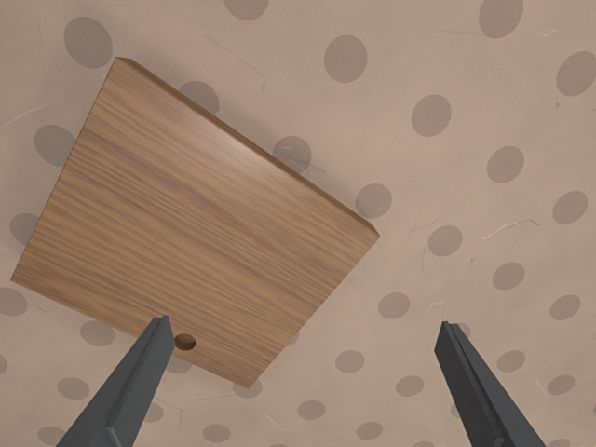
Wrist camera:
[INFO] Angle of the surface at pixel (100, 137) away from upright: 90 degrees
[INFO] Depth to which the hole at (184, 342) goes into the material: 5 mm
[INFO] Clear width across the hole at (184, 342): 10 mm
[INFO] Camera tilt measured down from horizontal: 67 degrees
